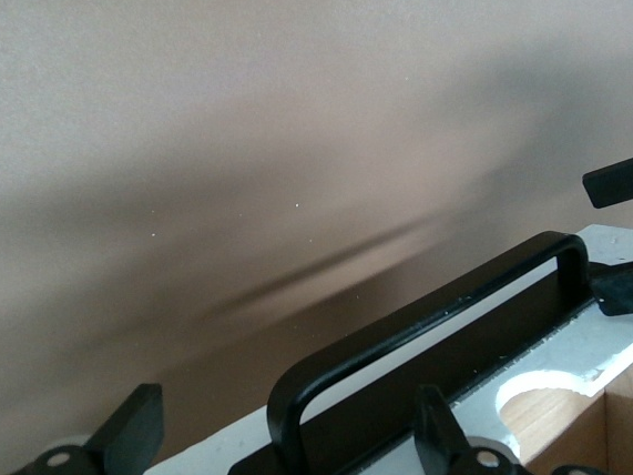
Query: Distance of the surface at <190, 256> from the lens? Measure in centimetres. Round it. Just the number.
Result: 27
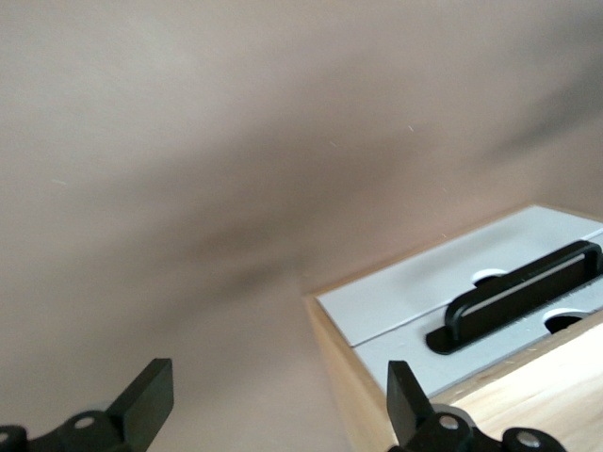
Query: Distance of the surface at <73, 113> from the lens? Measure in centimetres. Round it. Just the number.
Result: 30
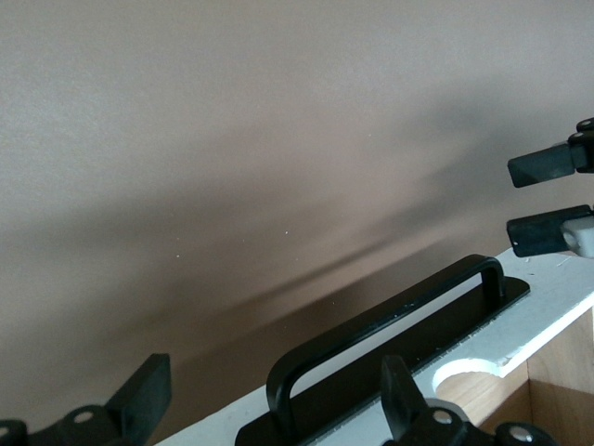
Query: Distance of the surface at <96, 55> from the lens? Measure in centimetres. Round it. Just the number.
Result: 24
